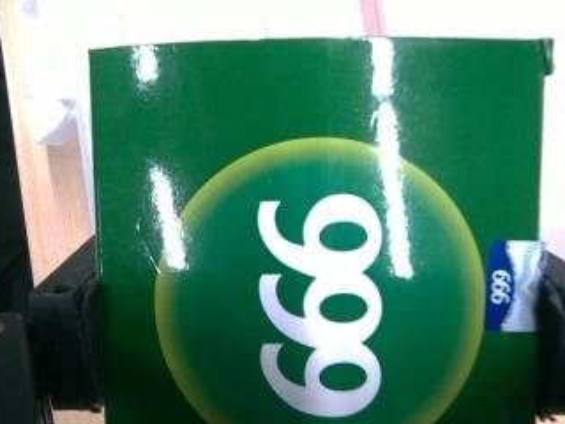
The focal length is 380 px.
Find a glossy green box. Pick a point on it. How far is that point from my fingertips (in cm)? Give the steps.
Where the fingertips would meet: pixel (296, 241), depth ~ 11.2 cm
Glossy green box: pixel (316, 165), depth ~ 6.4 cm
Forward = object depth - fingertip depth = 6.4 - 11.2 = -4.8 cm
Right of the fingertips ~ 0.0 cm
Down from the fingertips ~ -1.6 cm
Total distance = sqrt(forward**2 + right**2 + down**2) = sqrt((-4.8)**2 + 0.0**2 + (-1.6)**2) = 5.1 cm
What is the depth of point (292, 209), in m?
0.065
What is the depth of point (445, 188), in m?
0.065
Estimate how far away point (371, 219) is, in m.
0.065
